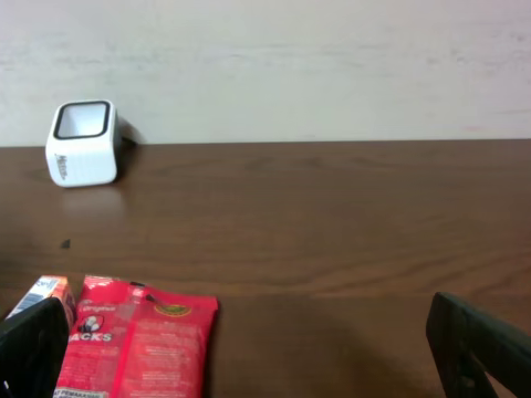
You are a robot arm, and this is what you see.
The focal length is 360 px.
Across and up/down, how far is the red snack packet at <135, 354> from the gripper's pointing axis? The gripper should go 0.069 m left and 0.118 m down.
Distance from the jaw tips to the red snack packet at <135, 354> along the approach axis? That'd be 0.096 m.
